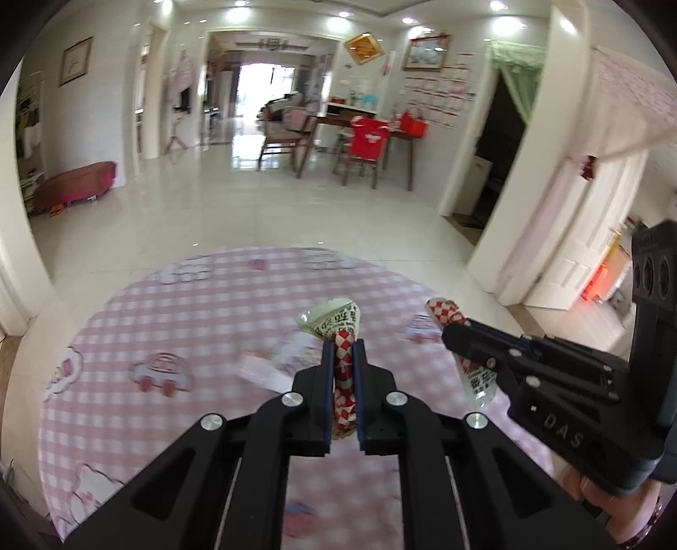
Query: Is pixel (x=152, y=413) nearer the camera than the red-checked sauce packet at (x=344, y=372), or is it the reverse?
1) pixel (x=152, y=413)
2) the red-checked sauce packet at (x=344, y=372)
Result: 2
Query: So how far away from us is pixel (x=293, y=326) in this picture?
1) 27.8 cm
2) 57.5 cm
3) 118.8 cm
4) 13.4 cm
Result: 1
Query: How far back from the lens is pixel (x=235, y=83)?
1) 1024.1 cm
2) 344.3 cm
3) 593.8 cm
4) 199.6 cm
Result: 2
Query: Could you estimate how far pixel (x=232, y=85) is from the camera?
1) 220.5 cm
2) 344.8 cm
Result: 2
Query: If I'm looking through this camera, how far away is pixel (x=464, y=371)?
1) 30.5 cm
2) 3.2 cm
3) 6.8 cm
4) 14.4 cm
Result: 4
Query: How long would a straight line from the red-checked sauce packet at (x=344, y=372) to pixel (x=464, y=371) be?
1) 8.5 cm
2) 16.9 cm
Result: 1
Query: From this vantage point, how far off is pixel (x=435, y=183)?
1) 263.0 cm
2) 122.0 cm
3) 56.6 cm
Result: 1
